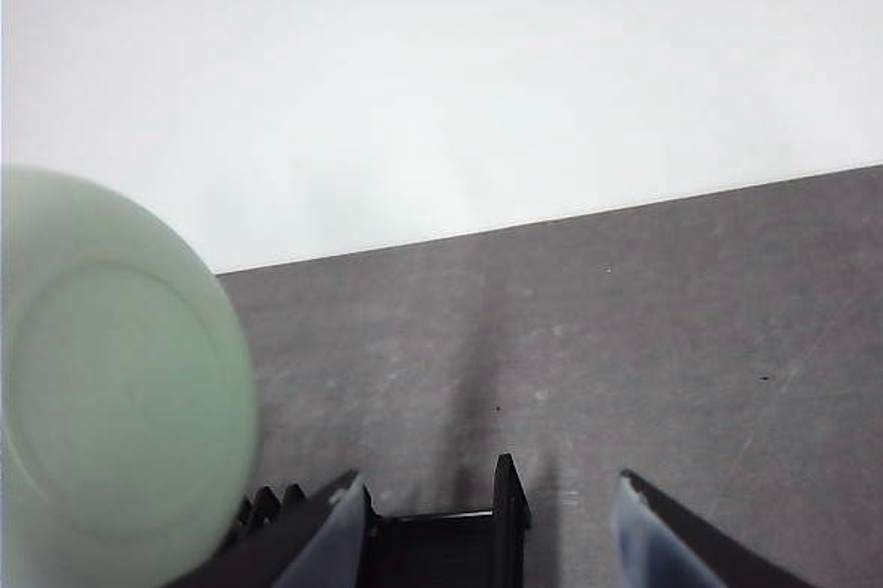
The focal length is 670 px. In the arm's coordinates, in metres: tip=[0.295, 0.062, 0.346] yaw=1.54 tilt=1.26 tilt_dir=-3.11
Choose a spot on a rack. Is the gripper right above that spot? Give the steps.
Rack: pixel (436, 575)
Going straight down, the gripper lands: below the image
Error right in the image ≈ -0.100 m
Error up in the image ≈ 0.194 m
Image right, in the arm's axes = (cos(yaw), sin(yaw)) = (cos(1.54), sin(1.54)) = (0.031, 1.000)
Image up, in the arm's axes = (-sin(yaw), cos(yaw)) = (-1.000, 0.031)
Move = error right × image right + error up × image up = -0.100 × (0.031, 1.000) + 0.194 × (-1.000, 0.031) = (-0.197, -0.094) m
New position = tip + move = (0.295, 0.062) + (-0.197, -0.094) = (0.098, -0.032) m
Distance to move = √((-0.197)² + (-0.094)²) = 0.218 m
Lined up (within 0.02 m)? 0.218 ≥ 0.02, so no
